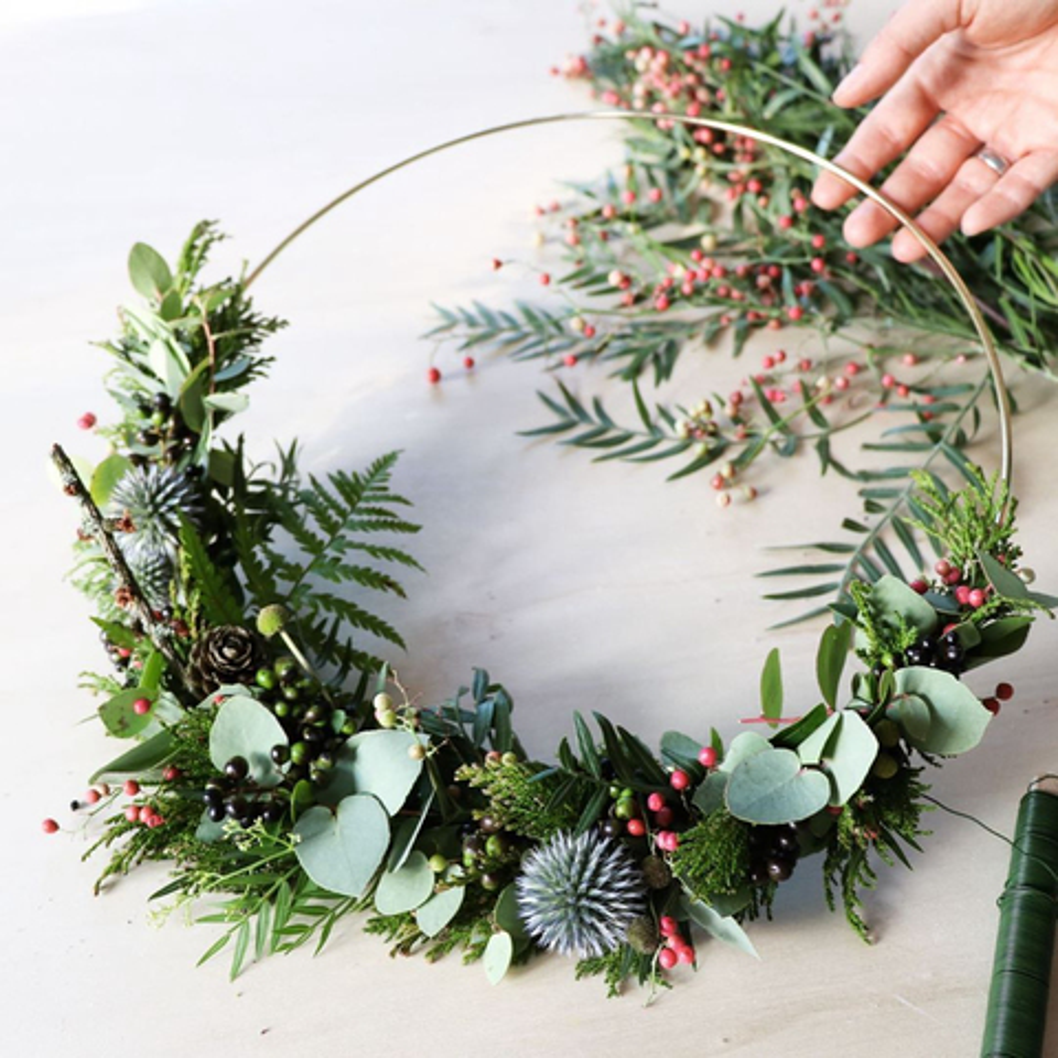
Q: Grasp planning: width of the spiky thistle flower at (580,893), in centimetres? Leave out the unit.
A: 4.1
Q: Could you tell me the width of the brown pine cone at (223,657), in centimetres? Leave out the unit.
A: 2.8
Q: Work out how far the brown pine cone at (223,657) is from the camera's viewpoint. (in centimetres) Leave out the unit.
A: 66.7
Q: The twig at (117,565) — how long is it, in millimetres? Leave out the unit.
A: 95
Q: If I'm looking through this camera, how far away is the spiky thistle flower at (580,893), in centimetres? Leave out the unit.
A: 62.8
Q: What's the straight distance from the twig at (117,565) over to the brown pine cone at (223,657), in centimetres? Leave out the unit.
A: 5.1
